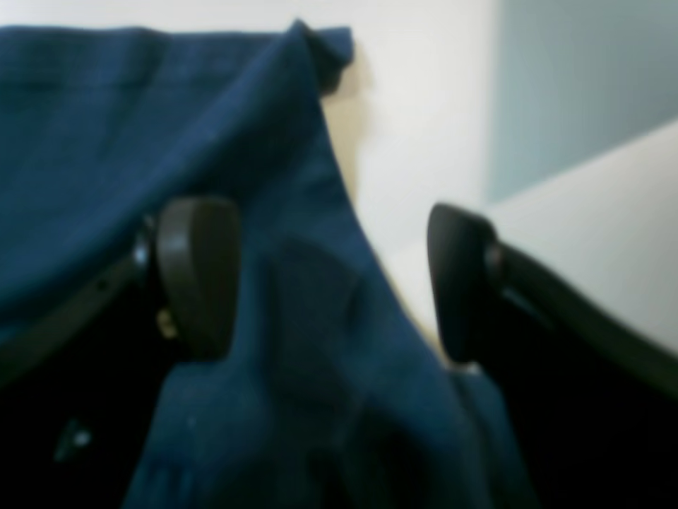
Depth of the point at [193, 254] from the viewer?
7.7 centimetres

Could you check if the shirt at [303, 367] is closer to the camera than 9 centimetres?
no

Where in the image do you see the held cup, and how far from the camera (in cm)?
not in frame

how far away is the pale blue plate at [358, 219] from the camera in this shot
pale blue plate not found

